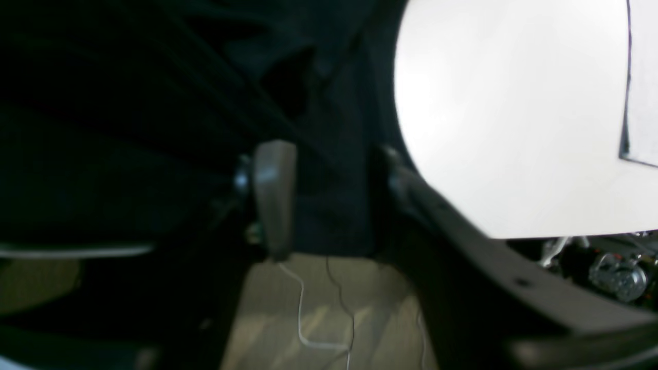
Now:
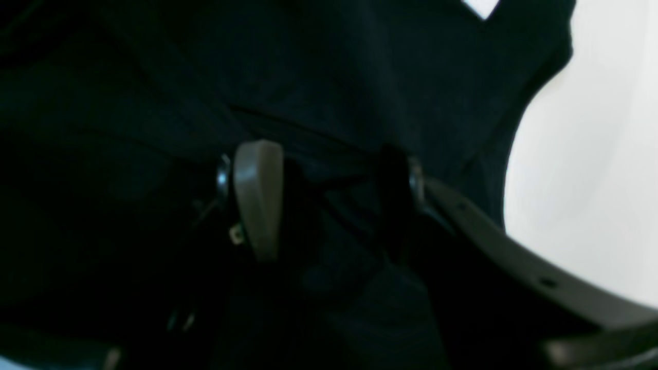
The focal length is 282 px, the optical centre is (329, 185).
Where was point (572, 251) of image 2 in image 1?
[461, 131]
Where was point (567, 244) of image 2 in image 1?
[456, 125]
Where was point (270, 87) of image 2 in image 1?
out of view
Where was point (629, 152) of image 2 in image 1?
[507, 46]
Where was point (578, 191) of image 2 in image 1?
[463, 78]
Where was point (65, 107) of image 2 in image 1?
out of view
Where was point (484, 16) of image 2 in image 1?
out of view
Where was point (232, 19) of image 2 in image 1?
out of view
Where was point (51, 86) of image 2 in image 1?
out of view
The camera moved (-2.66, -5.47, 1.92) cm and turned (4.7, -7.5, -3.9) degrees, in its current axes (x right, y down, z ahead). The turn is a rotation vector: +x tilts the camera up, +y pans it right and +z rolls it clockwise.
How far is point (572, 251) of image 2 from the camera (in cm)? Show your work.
Match in image 1: (461, 131)
Lens distortion: small
Corrected for the turn = (461, 131) rotated by (-4.7, 7.5, 3.9) degrees = (510, 162)
Shift in y = 162 - 251 = -89 px
Pixels from centre = 162 - 185 = -23 px
Depth = (focal length · move down - pixels from centre · move ahead) / shift = (282 · (-5.47) - (-23) · 1.92) / (-89) = (-1542.54 - (-44.16)) / (-89) = -1498.38 / (-89) = 16.8 cm
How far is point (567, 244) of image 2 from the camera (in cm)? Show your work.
Match in image 1: (456, 125)
Lens distortion: small
Corrected for the turn = (456, 125) rotated by (-4.7, 7.5, 3.9) degrees = (505, 156)
Shift in y = 156 - 244 = -88 px
Pixels from centre = 156 - 185 = -29 px
Depth = (focal length · move down - pixels from centre · move ahead) / shift = (282 · (-5.47) - (-29) · 1.92) / (-88) = (-1542.54 - (-55.68)) / (-88) = -1486.86 / (-88) = 16.9 cm
